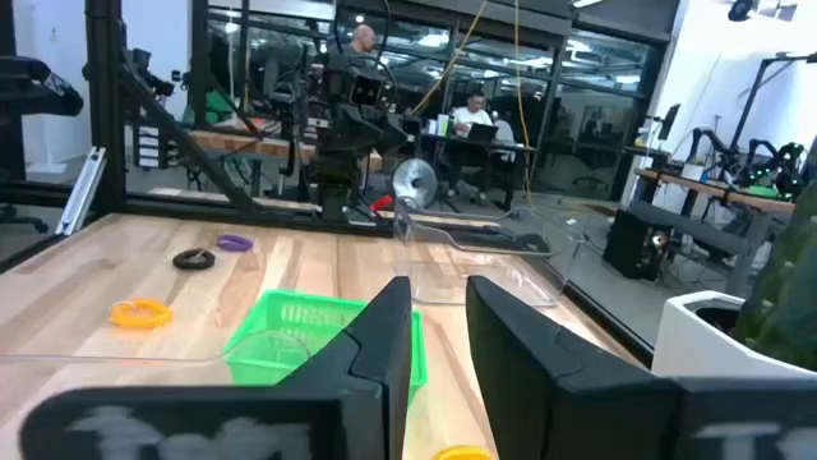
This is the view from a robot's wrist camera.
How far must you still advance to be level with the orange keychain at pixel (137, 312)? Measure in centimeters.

27.1 centimeters

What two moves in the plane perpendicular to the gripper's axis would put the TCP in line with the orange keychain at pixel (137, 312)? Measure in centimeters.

Left: 28.9 centimeters and down: 17.7 centimeters

